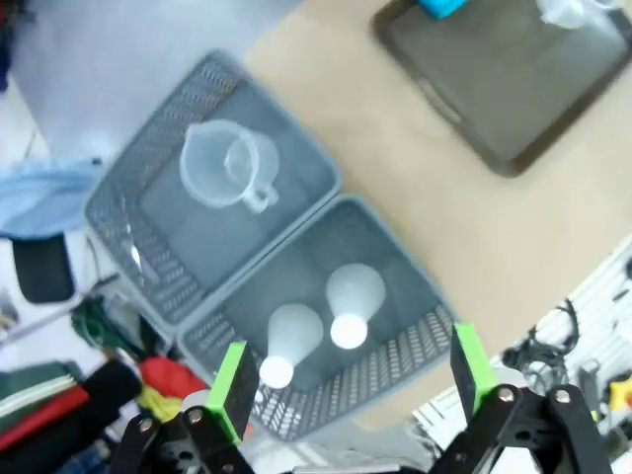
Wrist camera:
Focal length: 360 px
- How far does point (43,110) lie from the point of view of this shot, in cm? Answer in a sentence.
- The depth of point (43,110) is 155.3 centimetres.
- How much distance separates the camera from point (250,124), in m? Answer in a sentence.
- From the lens, point (250,124) is about 0.486 metres away.
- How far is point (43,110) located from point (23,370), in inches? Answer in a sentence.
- The actual distance between point (43,110) and point (23,370) is close to 60.9 inches.
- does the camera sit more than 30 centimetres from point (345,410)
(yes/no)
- yes
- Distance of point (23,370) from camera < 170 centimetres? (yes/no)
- yes
